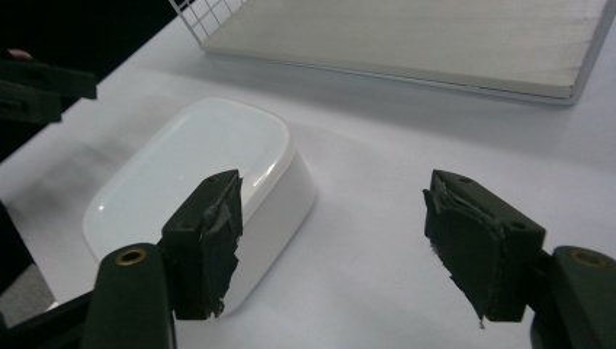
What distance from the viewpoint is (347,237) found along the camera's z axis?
0.201m

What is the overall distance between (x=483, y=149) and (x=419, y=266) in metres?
0.090

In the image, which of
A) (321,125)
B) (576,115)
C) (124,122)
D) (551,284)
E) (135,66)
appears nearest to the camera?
(551,284)

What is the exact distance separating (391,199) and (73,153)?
0.385 m

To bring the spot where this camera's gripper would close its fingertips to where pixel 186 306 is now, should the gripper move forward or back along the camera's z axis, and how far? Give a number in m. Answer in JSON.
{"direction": "back", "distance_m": 0.039}

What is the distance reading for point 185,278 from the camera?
0.072 m

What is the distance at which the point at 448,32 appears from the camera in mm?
257

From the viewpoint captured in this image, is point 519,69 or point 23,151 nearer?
point 519,69

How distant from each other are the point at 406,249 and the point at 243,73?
26.9 centimetres

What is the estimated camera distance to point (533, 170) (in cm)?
18.5

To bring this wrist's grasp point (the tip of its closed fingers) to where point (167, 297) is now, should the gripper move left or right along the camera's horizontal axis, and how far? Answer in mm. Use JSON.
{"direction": "left", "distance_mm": 35}

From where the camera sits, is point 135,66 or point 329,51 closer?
point 329,51

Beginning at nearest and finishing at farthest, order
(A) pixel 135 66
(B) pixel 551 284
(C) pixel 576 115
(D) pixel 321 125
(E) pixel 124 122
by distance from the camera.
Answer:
(B) pixel 551 284
(C) pixel 576 115
(D) pixel 321 125
(E) pixel 124 122
(A) pixel 135 66

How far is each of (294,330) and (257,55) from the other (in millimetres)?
282

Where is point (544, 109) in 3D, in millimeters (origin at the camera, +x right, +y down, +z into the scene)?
(154, -42, 204)

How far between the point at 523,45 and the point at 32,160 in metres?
0.547

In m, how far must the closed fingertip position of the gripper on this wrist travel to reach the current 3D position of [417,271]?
0.094

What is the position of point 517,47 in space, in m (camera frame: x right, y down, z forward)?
(0.150, -0.090, 0.223)

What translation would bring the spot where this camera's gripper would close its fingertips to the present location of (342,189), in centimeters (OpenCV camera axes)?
(1.6, 0.4, 11.0)

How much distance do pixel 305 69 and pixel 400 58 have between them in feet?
0.328

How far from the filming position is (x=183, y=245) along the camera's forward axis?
7.0cm

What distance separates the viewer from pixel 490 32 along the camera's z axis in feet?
0.789

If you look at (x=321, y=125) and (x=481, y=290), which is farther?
(x=321, y=125)

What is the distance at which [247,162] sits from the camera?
17.4cm

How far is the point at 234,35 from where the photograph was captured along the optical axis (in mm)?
389

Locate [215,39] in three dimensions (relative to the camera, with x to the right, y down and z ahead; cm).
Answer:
(-11.6, -17.0, 40.0)

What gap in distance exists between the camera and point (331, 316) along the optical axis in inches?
6.96
